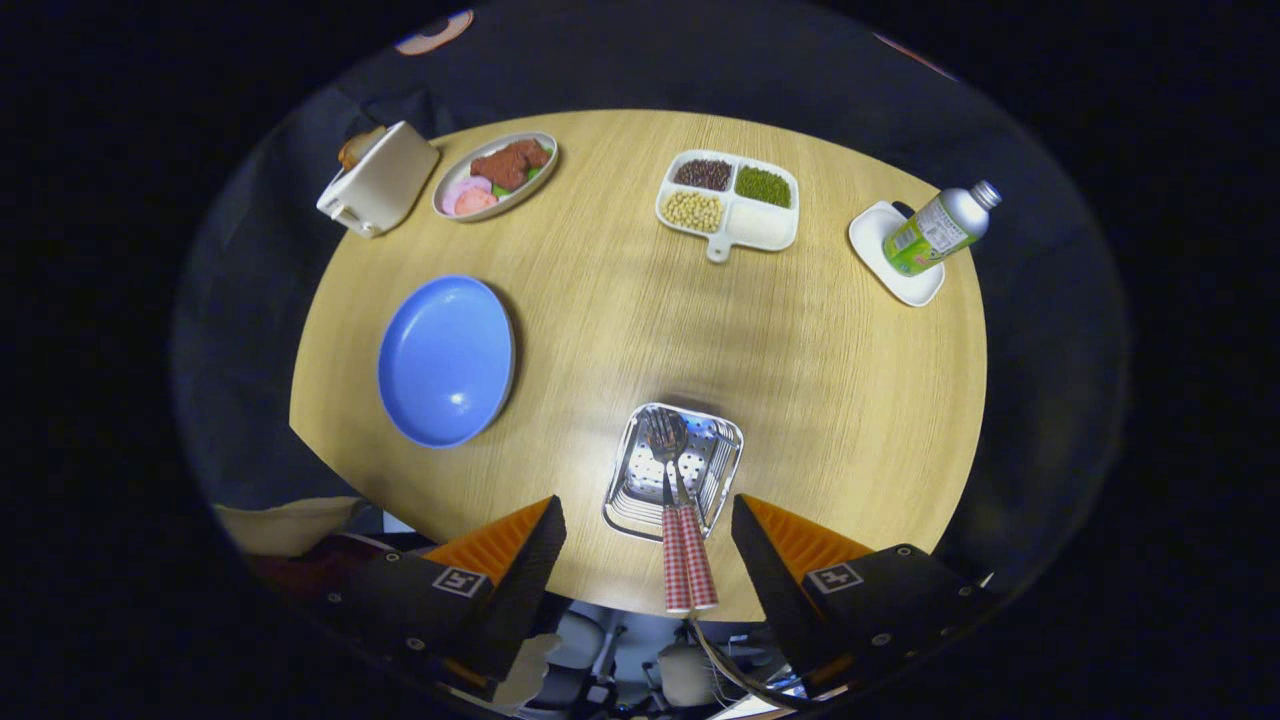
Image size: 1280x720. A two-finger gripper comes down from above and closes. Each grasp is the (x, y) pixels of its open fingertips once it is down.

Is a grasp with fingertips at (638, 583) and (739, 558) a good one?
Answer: Yes

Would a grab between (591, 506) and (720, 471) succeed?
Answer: No

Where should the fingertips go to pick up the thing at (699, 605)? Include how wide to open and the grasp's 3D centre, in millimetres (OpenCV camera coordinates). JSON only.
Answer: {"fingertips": [[620, 582], [753, 547]], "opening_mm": 70, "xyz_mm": [18, 109, 132]}

